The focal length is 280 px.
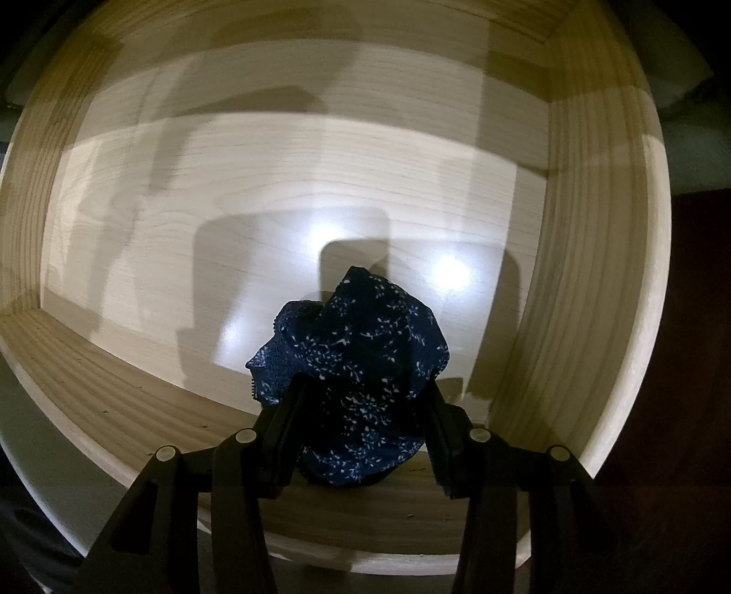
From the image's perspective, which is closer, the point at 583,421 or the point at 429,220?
the point at 583,421

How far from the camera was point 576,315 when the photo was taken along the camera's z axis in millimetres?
89

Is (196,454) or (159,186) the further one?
(159,186)

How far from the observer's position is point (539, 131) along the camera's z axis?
9.7cm

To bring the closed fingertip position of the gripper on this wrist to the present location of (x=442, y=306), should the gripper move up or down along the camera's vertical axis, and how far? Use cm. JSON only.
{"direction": "up", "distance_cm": 3.8}

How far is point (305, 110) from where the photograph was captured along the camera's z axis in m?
0.101

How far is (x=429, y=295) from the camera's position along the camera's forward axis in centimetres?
11.2

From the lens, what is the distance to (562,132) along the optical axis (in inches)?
3.75

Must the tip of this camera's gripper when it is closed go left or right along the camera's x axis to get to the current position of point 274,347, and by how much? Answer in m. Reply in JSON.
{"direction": "left", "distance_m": 0.036}

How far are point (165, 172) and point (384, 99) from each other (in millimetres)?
114

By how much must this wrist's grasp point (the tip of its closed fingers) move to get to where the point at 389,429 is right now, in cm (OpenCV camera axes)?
(0.8, 0.8, -3.2)

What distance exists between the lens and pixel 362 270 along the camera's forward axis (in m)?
0.104

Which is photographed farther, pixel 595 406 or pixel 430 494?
pixel 430 494

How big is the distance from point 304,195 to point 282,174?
1.4cm

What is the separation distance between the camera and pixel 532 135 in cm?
9.8

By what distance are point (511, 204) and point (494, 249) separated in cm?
2.2

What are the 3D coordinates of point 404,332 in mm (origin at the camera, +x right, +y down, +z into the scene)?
(13, 8, 96)

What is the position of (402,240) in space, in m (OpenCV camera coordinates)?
(0.015, -0.027, 0.109)

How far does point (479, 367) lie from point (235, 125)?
6.30 inches

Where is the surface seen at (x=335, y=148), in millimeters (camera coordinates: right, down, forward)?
(-12, -67, 104)

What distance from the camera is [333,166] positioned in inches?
4.13

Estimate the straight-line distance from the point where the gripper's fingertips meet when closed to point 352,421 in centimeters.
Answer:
3.4

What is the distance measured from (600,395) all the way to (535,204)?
0.085 metres

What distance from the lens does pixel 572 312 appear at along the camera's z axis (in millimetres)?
91

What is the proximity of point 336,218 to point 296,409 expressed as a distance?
0.241ft
